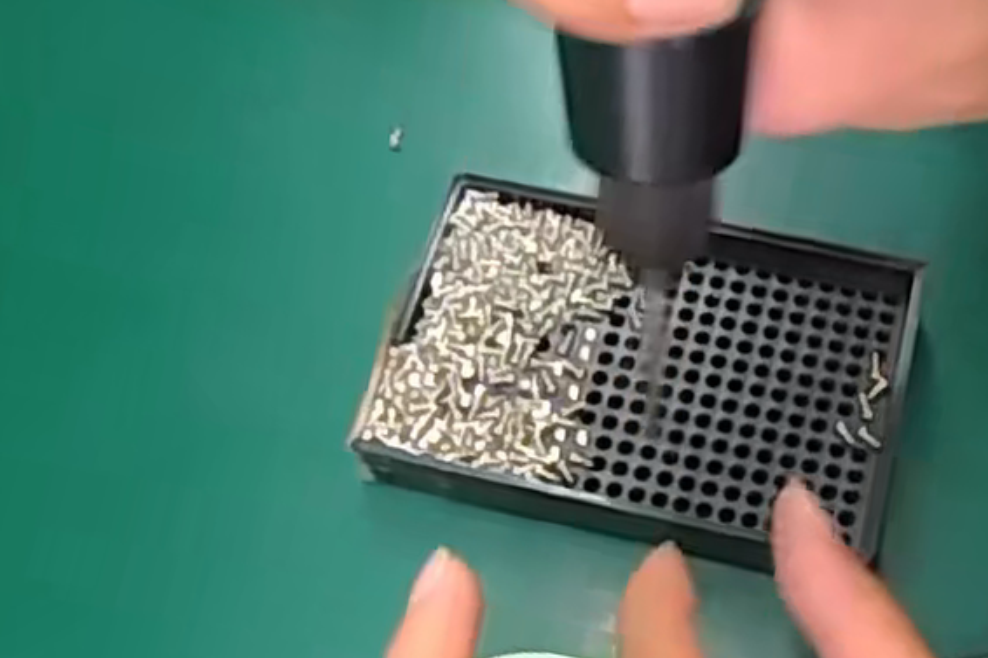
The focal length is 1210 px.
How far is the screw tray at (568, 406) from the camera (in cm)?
32.9
